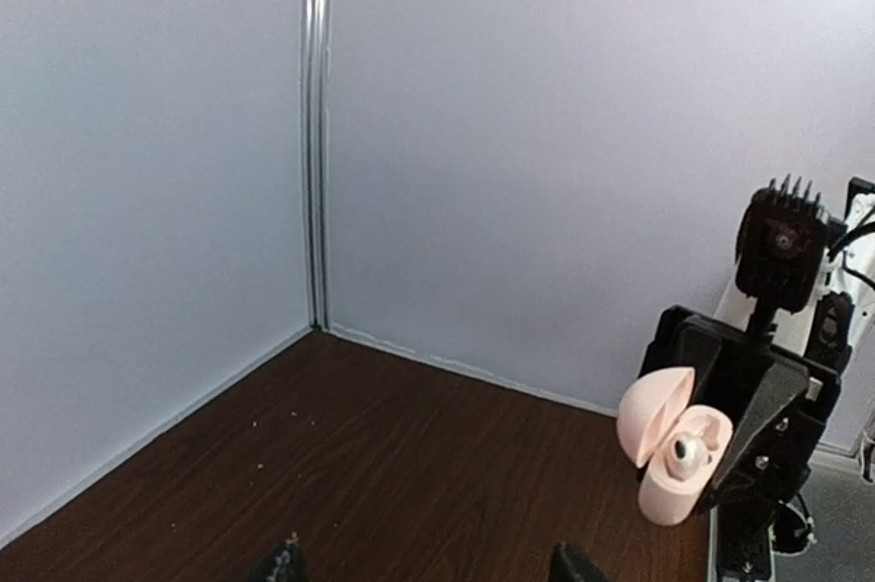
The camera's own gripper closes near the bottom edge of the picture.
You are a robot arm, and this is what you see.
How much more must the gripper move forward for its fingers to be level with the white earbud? About 4.2 cm
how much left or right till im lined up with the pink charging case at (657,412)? Right by 7.3 cm
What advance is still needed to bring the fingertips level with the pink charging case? About 5.4 cm
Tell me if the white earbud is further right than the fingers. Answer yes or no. Yes
